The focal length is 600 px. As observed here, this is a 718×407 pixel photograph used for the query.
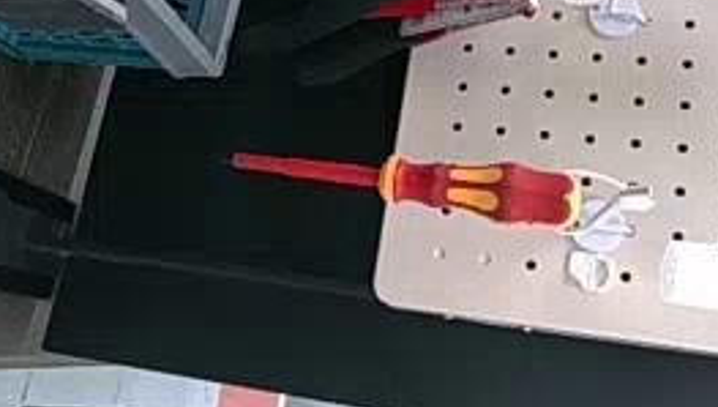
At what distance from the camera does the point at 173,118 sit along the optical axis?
1.612 ft

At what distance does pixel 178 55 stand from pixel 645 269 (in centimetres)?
31.6

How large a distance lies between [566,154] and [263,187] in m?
0.224

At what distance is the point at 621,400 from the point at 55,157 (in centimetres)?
45.1

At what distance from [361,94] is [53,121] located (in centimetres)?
23.8

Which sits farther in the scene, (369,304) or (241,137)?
(241,137)

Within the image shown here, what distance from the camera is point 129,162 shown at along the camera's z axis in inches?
19.38

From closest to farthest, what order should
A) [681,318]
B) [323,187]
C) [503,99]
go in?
[681,318]
[503,99]
[323,187]

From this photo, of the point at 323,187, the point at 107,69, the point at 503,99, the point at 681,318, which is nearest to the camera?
the point at 681,318

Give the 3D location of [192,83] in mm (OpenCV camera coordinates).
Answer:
(-134, -98, 494)

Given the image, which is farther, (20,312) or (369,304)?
(20,312)

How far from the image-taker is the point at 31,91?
1.466 ft

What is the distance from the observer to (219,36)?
39.4 centimetres

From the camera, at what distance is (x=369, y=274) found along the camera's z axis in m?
0.426

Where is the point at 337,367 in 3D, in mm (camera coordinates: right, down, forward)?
(-15, 116, 419)

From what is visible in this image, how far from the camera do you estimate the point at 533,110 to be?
0.388 meters

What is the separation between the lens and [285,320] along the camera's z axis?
1.426ft

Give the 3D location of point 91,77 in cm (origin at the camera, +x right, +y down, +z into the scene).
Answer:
(-22.0, -10.3, 50.5)

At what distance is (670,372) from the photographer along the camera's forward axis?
37.0cm

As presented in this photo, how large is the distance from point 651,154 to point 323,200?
22.9 centimetres

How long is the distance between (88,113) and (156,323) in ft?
0.613

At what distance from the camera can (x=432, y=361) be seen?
0.405m
